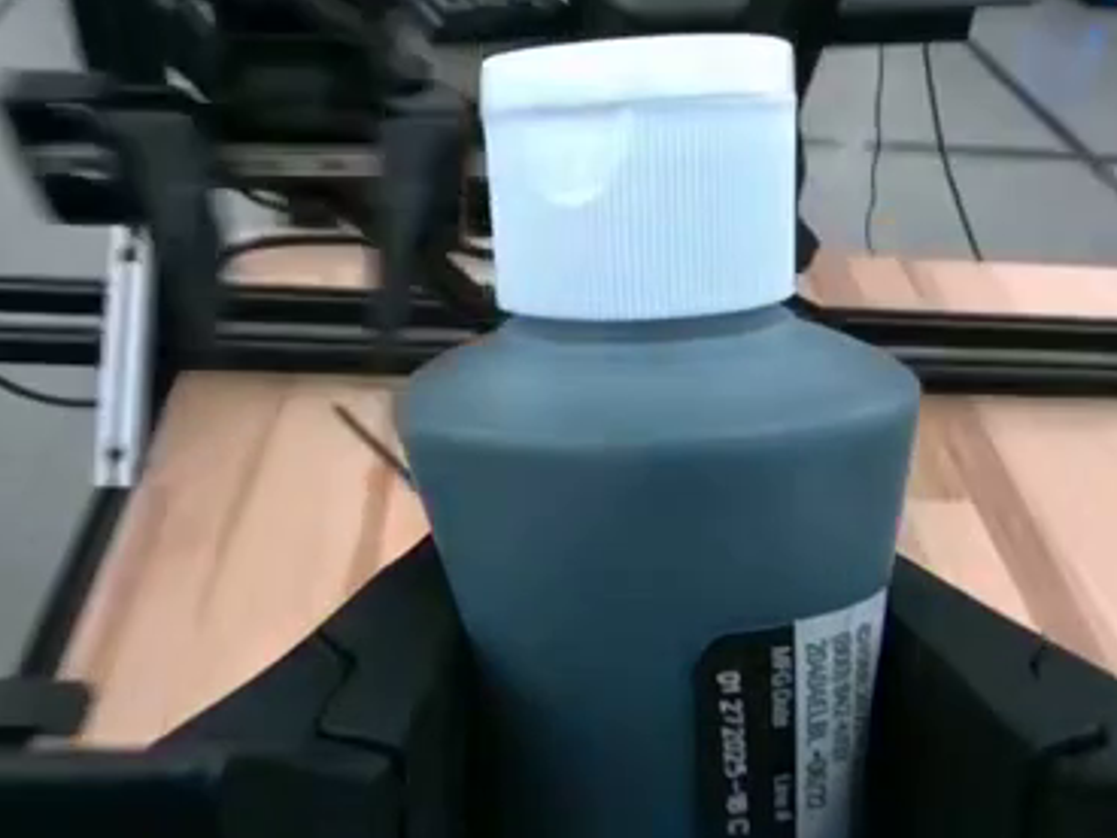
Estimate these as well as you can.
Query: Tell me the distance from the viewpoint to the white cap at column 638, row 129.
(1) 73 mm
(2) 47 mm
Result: (1)
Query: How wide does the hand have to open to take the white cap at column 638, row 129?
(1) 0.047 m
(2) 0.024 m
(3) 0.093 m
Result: (2)
